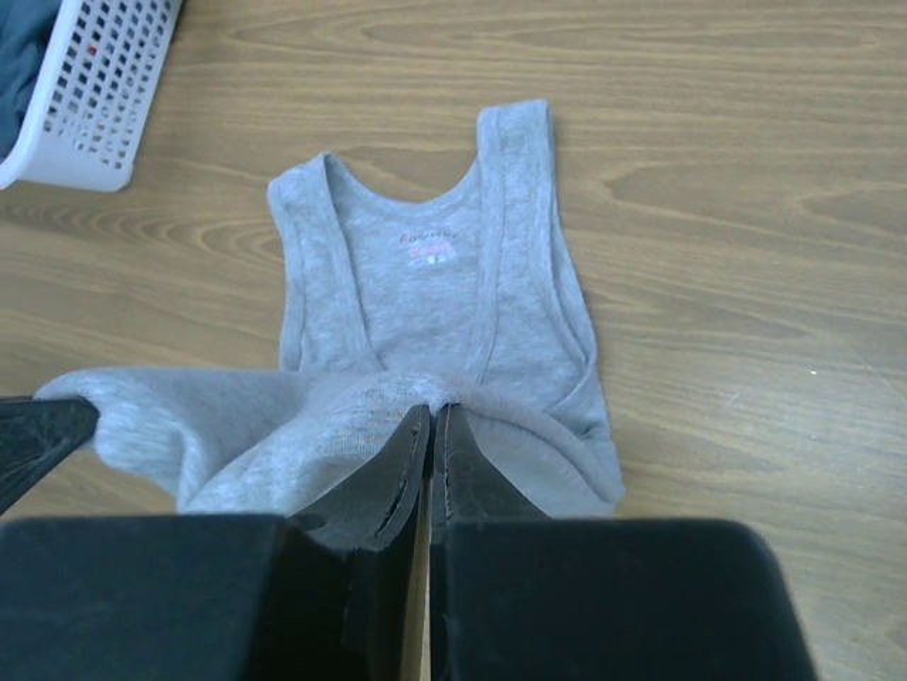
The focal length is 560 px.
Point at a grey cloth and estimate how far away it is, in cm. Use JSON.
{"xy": [440, 301], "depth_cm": 36.1}
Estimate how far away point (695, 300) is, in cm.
31.7
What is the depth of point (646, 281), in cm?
32.6
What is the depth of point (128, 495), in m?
0.419
